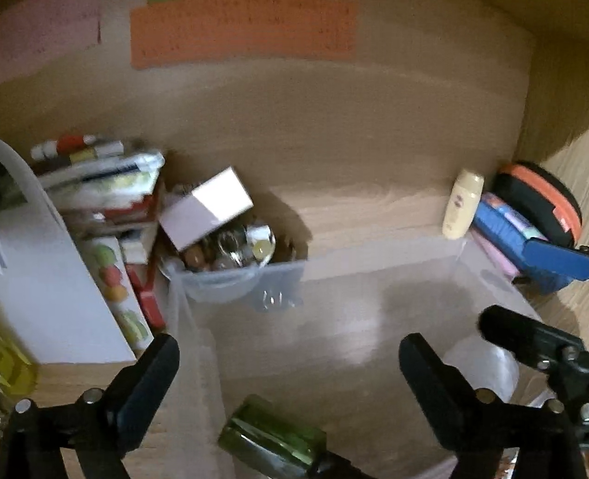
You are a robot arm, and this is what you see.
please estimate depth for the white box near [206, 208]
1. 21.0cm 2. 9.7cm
1.
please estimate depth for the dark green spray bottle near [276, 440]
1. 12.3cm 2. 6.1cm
1.
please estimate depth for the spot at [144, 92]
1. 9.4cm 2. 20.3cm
2.
